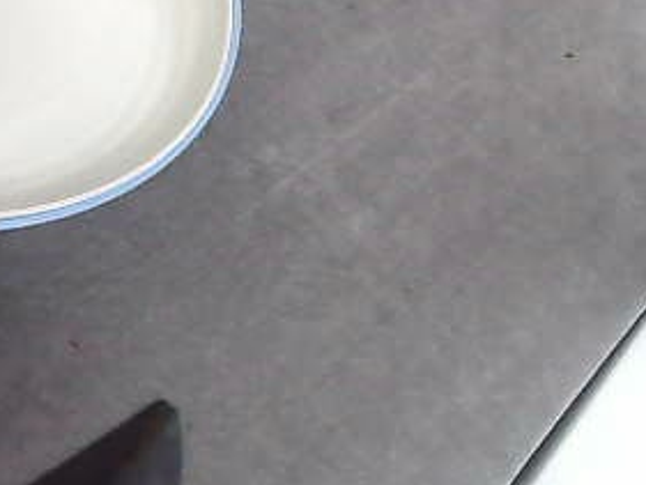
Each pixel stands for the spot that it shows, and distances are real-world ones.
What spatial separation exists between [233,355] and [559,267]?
15.4 centimetres

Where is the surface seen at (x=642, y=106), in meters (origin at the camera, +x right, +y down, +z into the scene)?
(0.160, -0.068, 0.507)

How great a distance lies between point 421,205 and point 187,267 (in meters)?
0.105

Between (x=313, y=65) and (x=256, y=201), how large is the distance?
0.232ft

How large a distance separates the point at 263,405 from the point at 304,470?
27 mm

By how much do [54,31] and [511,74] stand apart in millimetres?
209

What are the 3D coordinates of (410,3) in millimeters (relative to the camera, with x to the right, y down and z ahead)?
(40, -110, 473)

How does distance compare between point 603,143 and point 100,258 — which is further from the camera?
point 603,143

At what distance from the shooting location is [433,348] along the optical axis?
1.356 ft

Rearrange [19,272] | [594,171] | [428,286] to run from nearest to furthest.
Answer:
1. [19,272]
2. [428,286]
3. [594,171]

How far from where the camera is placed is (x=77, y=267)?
1.220 ft

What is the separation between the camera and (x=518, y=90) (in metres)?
0.479

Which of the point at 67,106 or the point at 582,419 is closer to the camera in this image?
the point at 67,106

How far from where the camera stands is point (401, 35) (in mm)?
464

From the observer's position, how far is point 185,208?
15.56 inches

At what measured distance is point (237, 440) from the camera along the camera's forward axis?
1.222 ft

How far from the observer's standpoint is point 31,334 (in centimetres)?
35.9

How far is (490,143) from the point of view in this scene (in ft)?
1.517

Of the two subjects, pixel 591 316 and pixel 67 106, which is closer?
pixel 67 106

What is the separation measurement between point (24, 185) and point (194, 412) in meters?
0.095

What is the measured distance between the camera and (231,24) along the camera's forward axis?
388 millimetres

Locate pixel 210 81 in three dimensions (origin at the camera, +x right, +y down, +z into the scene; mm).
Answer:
(-40, -58, 377)

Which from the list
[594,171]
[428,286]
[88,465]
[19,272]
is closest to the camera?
[88,465]
